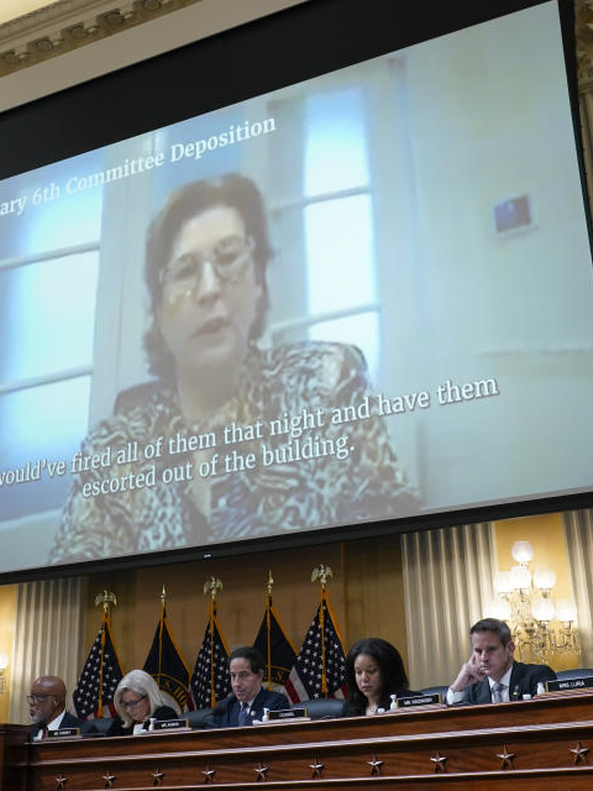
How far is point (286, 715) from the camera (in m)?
4.32
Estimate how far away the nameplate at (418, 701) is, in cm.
391.8
